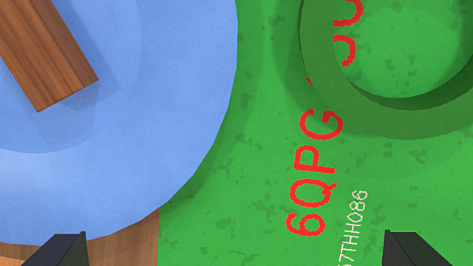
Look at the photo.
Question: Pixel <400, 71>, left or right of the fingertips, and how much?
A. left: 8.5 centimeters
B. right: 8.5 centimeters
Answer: B

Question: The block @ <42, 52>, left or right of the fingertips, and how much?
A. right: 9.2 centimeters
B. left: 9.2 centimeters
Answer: B

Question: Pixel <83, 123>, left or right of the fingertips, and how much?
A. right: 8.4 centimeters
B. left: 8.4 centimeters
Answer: B

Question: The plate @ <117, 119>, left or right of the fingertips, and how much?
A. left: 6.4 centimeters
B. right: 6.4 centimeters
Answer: A

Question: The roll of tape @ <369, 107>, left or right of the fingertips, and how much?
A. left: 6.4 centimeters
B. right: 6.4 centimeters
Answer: B

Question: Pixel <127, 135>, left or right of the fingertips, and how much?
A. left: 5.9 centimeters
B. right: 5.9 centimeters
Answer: A

